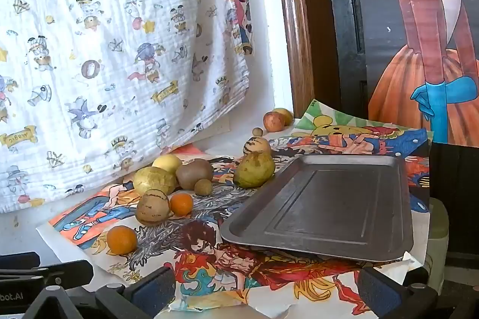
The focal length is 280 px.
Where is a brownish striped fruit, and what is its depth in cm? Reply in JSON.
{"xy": [152, 207], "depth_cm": 33.5}
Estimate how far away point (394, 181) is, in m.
0.39
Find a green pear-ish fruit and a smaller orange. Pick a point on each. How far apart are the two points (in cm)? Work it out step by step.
Green pear-ish fruit: pixel (253, 169), depth ~ 42.1 cm
Smaller orange: pixel (181, 203), depth ~ 36.8 cm
Offset in the image plane ~ 10.8 cm
Depth offset = 42.1 - 36.8 = 5.3 cm
Straight-line distance = sqrt(offset in the image plane**2 + depth offset**2) = sqrt(10.8**2 + 5.3**2) = 12.0 cm
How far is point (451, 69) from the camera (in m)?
0.73
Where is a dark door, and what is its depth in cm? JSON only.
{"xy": [470, 187], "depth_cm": 86.8}
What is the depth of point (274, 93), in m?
0.86
